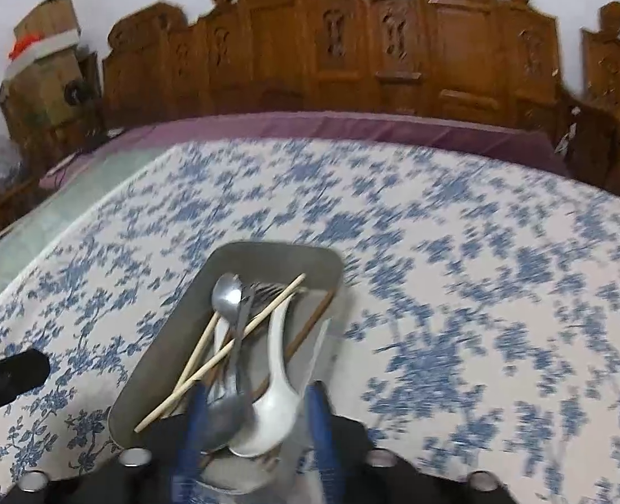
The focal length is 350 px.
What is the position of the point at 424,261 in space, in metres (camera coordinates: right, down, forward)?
(0.121, 0.007, 0.354)

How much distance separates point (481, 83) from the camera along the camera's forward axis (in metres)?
0.98

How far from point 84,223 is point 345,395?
539 millimetres

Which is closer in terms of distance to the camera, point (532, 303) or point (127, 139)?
point (532, 303)

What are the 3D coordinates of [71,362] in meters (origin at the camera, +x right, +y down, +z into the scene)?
(-0.245, 0.108, 0.284)

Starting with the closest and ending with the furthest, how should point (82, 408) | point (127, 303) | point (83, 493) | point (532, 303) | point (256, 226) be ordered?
point (83, 493) → point (82, 408) → point (532, 303) → point (127, 303) → point (256, 226)

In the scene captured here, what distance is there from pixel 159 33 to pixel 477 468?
1848mm

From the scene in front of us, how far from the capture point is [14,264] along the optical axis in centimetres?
47.5

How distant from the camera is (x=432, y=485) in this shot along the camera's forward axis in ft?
0.20

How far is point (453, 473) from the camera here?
0.605ft

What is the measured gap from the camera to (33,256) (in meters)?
0.48

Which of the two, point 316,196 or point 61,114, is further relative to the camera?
point 61,114

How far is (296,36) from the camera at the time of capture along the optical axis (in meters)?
1.16

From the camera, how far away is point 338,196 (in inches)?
18.71

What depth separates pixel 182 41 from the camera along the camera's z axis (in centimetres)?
131.0

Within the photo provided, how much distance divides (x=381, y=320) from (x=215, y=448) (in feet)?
0.57

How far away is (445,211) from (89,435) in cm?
46.3

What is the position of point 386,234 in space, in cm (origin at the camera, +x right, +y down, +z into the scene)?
(8.8, -2.1, 39.5)

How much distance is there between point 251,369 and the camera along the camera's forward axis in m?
0.27

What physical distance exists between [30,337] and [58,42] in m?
1.88

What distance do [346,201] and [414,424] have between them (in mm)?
307

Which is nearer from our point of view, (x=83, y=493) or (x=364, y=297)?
(x=83, y=493)

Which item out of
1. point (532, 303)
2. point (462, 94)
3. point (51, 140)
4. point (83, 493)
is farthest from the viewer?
point (51, 140)
